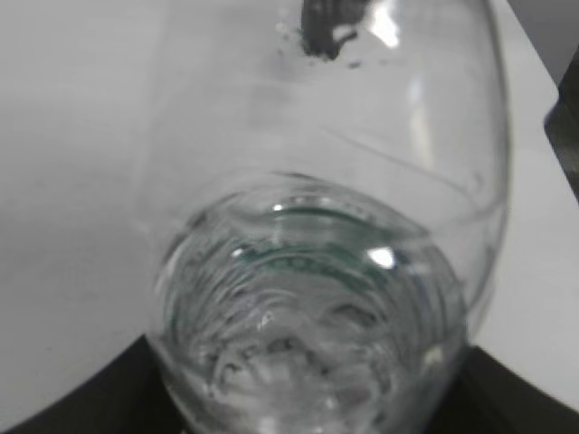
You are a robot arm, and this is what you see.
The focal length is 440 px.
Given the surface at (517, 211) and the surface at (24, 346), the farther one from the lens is the surface at (517, 211).
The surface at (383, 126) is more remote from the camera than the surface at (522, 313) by ninety-nine millimetres.
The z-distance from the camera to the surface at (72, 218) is two hundred seven millimetres.
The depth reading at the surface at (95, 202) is two hundred fifteen millimetres.
